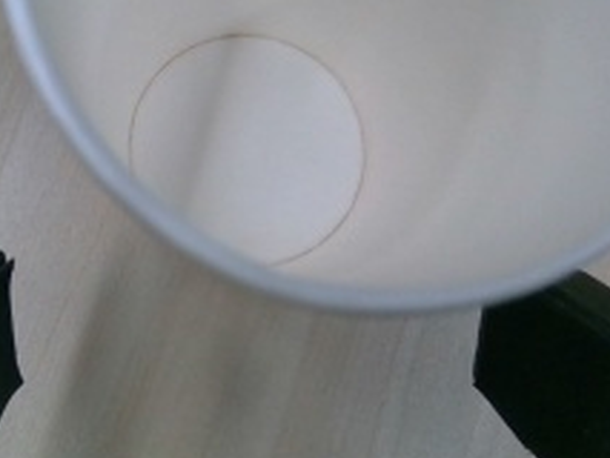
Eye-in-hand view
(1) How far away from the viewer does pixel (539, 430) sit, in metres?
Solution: Maybe 0.088 m.
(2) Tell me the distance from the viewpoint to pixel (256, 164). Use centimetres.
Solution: It's about 15.5 cm away.
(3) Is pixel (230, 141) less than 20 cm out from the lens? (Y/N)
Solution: Y
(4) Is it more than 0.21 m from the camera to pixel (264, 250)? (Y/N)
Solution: N
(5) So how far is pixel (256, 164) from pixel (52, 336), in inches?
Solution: 2.5 in
